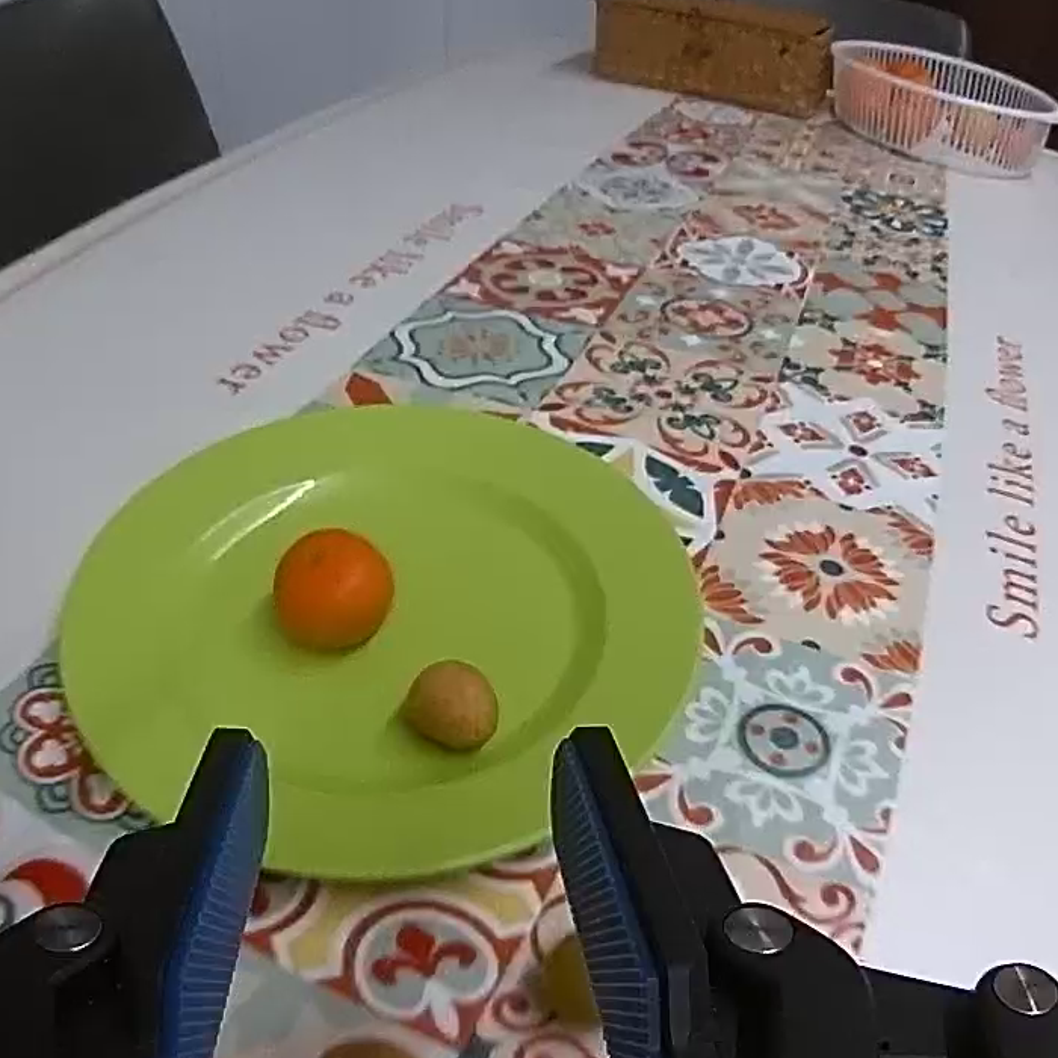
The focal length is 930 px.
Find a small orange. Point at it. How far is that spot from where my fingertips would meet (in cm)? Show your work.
Where the fingertips would meet: at (417, 758), depth ~ 12.9 cm
Small orange: at (333, 590), depth ~ 30.4 cm
Ahead = object depth - fingertip depth = 30.4 - 12.9 = 17.5 cm
Right of the fingertips ~ -2.6 cm
Down from the fingertips ~ -0.7 cm
Distance = sqrt(ahead**2 + right**2 + down**2) = sqrt(17.5**2 + (-2.6)**2 + (-0.7)**2) = 17.7 cm
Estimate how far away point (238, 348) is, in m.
0.494
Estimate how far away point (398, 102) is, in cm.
88.4
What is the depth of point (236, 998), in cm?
22.4
